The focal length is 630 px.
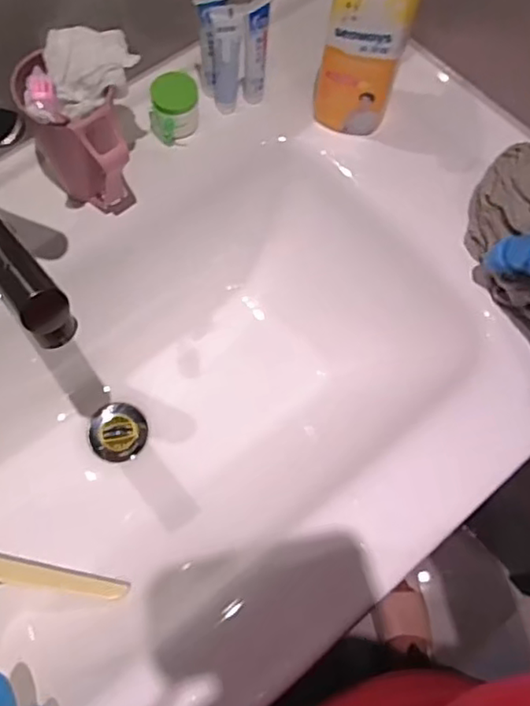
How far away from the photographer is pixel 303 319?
24.44 inches

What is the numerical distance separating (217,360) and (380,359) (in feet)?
0.536

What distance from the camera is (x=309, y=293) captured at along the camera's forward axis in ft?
2.030

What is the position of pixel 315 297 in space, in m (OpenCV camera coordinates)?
(0.049, -0.055, 0.617)

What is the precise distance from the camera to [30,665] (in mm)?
498

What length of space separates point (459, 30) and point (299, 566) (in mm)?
514

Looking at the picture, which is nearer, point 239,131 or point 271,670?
point 271,670

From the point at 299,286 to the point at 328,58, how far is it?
0.208 meters

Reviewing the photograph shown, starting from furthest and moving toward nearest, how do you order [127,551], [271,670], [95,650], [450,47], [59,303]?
[450,47], [127,551], [95,650], [271,670], [59,303]

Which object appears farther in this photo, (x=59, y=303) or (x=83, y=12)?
(x=83, y=12)

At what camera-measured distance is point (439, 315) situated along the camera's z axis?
0.555 metres

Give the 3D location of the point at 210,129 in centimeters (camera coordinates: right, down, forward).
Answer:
(-5.2, -21.6, 59.1)

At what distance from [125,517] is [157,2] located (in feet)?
1.671

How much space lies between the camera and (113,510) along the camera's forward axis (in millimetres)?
582

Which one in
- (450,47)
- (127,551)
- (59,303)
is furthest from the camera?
(450,47)

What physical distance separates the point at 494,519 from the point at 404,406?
36.11 inches

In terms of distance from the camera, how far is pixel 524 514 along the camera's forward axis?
1.299 metres

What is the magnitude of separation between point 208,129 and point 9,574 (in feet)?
1.419

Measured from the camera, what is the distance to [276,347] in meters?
0.627

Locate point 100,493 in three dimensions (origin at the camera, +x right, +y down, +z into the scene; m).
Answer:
(-0.158, 0.135, 0.595)

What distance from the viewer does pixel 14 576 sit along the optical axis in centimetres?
49.8

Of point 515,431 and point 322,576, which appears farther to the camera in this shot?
point 515,431

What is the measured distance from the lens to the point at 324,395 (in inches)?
23.25
